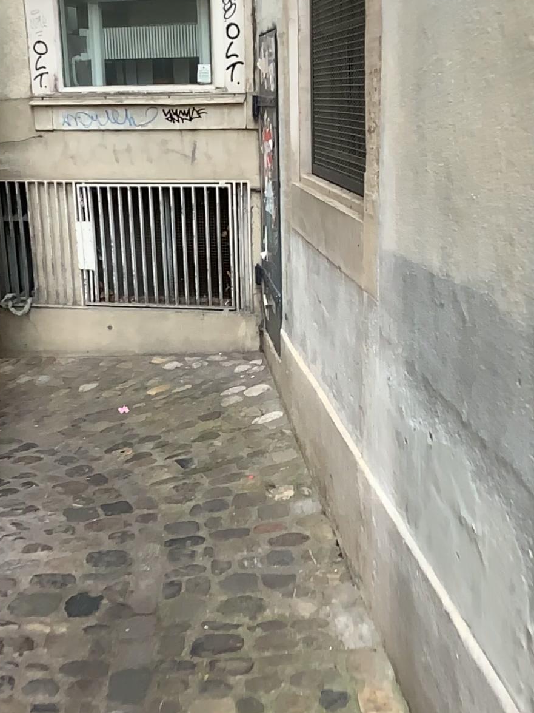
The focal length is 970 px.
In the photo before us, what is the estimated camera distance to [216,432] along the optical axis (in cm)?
364

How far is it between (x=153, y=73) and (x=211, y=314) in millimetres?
1170

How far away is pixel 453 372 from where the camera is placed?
66.4 inches

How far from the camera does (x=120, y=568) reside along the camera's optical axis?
2684 millimetres

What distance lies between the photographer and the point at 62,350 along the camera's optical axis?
475 centimetres

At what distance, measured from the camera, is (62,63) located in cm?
444

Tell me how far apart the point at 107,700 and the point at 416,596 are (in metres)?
0.73

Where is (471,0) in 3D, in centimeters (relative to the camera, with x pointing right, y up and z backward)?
(31, 54, -147)

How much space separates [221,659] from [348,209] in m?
1.21

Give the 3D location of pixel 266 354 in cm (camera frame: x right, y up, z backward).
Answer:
(0, 1, -437)

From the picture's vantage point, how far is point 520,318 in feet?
4.39

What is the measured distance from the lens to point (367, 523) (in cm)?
232

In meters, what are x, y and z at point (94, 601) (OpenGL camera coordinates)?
(-0.45, -0.64, -2.52)

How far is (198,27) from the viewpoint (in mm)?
4453

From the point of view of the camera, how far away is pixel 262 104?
12.7 ft

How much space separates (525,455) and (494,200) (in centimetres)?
38

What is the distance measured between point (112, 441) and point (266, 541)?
1.02m

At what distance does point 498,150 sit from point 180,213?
10.4 ft
